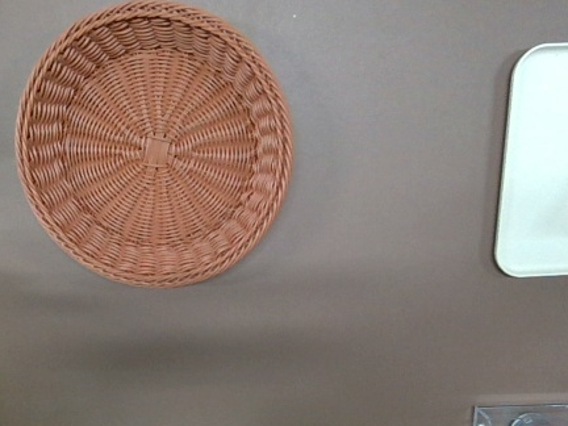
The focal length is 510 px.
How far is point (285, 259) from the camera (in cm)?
62.4
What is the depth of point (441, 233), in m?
0.62
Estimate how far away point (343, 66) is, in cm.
56.8
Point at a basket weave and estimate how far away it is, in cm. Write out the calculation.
Location: (154, 138)
Opposite edges: (153, 0), (153, 285)
Apparent size = 285 - 0 = 285 px
Real size ≈ 29.2 cm
Distance = focal length × real size / apparent size = 510 × 29.2 / 285 = 52.3 cm
